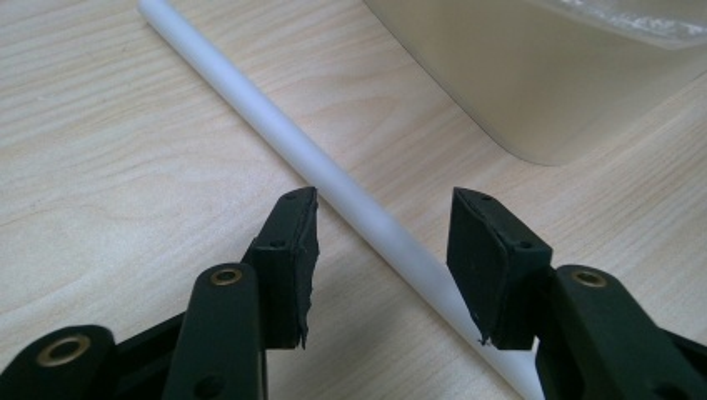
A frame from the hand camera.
the surface at 561,209 / the tube at pixel 334,179 distance - 88 mm
the tube at pixel 334,179 depth value - 129 mm
closest to lens, the surface at 240,154 or the surface at 507,344 - The surface at 507,344
